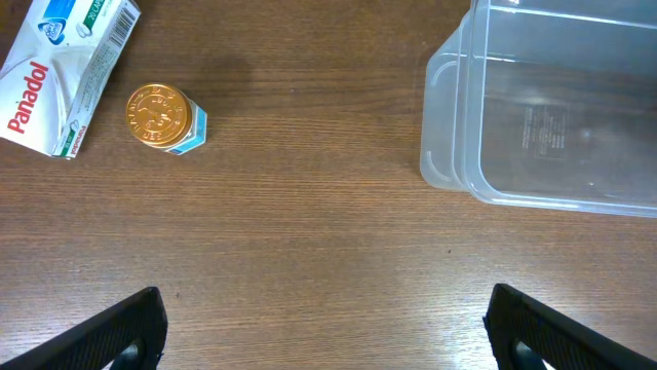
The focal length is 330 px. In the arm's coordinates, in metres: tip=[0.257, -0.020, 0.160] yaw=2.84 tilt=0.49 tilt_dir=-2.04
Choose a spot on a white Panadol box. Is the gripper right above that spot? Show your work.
White Panadol box: at (74, 34)
Spot straight below the gripper: (308, 234)
Gap right in the picture: about -0.161 m
Gap up in the picture: about 0.136 m
Picture right, in the arm's axes = (cos(yaw), sin(yaw)) = (cos(2.84), sin(2.84)) = (-0.955, 0.297)
Picture up, in the arm's axes = (-sin(yaw), cos(yaw)) = (-0.297, -0.955)
Move = gap right * picture right + gap up * picture up = -0.161 * (-0.955, 0.297) + 0.136 * (-0.297, -0.955) = (0.113, -0.178) m
New position = tip + move = (0.257, -0.020) + (0.113, -0.178) = (0.370, -0.198) m
Length of the move = sqrt(0.113^2 + (-0.178)^2) = 0.211 m
Lined up (within 0.02 m)? 0.211 >= 0.02, so no
